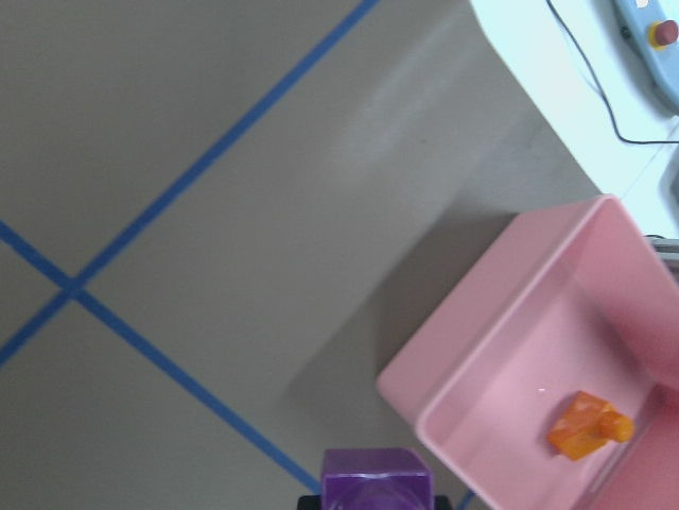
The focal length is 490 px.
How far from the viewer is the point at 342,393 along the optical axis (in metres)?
0.439

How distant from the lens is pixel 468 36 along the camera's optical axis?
484mm

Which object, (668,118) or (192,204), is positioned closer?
(192,204)

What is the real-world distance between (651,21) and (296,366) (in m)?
0.591

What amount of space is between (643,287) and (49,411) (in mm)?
493

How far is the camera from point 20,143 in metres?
0.343

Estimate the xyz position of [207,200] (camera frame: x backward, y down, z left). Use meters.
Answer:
(-0.396, -0.046, 0.106)

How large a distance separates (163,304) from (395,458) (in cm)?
27.2

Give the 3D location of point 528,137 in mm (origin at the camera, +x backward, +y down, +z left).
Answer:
(-518, -126, -198)

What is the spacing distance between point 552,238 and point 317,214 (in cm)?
19.5

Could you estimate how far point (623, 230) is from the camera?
40.2cm

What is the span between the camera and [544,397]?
488mm

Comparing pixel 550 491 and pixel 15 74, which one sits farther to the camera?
pixel 550 491

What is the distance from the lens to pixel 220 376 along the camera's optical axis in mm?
399

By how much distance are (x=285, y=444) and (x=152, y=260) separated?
190 mm

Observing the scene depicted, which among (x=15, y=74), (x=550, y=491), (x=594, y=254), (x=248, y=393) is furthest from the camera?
(x=550, y=491)

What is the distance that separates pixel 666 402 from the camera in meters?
0.533

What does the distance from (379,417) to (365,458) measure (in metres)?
0.303

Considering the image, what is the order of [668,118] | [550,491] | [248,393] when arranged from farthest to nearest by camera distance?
[668,118] → [550,491] → [248,393]

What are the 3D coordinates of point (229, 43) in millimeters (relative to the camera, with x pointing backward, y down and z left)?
(-396, -172, 89)

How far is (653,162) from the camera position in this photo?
2.069 ft

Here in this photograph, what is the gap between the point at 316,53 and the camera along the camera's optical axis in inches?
16.73

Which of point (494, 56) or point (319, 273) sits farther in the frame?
point (494, 56)
